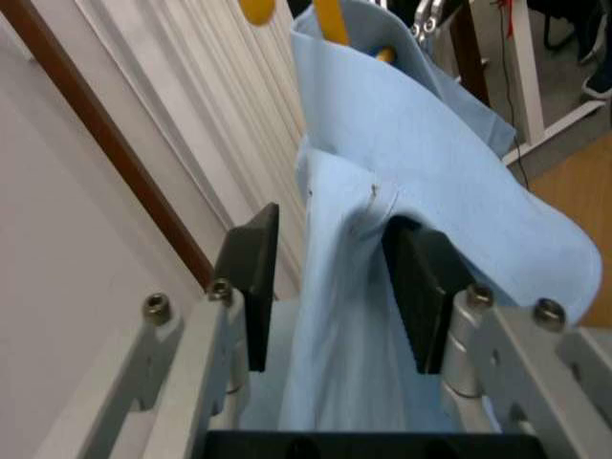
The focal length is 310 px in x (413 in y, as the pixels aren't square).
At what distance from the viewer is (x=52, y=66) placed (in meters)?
0.642

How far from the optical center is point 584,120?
143.6 centimetres

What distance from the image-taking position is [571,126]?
145.3 cm

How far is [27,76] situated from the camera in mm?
644

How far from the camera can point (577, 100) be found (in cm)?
151.8

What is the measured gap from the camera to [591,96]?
57.69 inches

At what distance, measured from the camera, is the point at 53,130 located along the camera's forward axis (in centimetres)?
65.0
